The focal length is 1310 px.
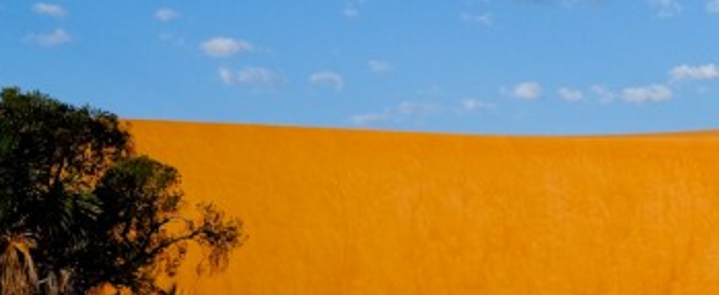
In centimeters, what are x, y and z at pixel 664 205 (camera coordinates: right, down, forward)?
(1118, 212, 4751)

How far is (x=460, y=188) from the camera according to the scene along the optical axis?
5054 cm

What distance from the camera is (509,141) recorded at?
54.9m

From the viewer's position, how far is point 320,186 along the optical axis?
51178 millimetres

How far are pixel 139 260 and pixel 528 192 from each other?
24.5 metres

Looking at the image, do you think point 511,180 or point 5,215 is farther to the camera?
point 511,180

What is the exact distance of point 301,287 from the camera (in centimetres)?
4383

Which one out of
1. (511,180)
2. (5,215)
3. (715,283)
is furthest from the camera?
(511,180)

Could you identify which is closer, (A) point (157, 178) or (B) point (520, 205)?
(A) point (157, 178)

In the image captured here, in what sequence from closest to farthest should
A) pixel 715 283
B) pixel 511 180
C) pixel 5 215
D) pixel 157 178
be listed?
pixel 5 215, pixel 157 178, pixel 715 283, pixel 511 180

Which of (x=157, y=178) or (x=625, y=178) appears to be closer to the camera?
(x=157, y=178)

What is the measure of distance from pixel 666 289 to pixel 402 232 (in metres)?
9.94

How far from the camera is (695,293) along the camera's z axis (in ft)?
139

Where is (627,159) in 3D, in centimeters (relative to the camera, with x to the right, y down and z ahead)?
(1060, 49, 5129)

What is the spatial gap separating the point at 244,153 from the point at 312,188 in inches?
176

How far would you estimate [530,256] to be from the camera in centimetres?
4576

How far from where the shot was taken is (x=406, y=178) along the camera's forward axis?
5174 cm

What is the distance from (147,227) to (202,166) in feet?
78.4

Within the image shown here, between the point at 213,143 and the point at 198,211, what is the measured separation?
25.4ft

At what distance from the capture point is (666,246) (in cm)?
4511

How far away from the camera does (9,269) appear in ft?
64.5

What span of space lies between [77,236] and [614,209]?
27894 mm

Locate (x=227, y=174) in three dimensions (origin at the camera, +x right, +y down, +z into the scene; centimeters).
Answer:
(-521, 106, 5196)
